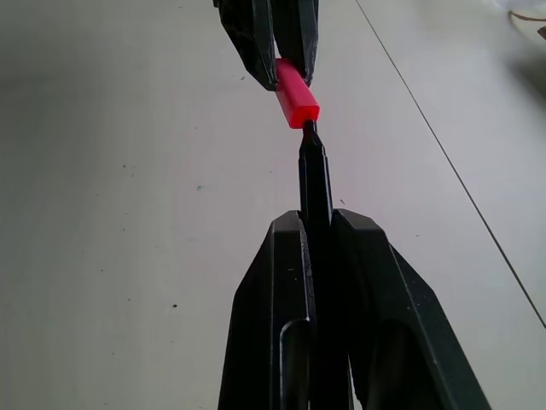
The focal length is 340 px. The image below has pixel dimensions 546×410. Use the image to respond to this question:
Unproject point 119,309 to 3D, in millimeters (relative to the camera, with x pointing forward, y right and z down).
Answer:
(188, -84, 59)

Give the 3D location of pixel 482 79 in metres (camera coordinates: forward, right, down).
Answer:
(0.375, 0.241, -0.142)

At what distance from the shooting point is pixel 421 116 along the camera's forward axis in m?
0.326

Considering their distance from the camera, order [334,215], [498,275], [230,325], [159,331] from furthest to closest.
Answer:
[498,275]
[159,331]
[334,215]
[230,325]

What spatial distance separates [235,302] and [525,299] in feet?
0.839

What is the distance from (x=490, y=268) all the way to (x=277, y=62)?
221 millimetres

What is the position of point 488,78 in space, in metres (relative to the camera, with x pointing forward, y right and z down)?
(0.378, 0.250, -0.144)

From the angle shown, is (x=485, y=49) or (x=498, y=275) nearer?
(x=498, y=275)

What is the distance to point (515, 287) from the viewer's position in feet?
0.777

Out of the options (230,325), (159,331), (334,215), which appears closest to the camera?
(230,325)

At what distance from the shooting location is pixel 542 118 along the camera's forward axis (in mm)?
348

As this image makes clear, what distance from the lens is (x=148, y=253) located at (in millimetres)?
209

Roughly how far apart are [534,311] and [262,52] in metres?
0.251

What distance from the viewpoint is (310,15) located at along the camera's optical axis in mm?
124

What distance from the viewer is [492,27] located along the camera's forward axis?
443mm

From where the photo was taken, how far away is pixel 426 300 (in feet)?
0.201

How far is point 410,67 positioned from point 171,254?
331 mm

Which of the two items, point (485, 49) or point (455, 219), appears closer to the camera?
point (455, 219)

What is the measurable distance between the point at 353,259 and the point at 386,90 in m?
0.320

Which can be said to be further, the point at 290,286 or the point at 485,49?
the point at 485,49

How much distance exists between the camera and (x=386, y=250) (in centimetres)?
6.9

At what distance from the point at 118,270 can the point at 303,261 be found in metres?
0.166

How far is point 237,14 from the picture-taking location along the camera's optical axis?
0.384 ft
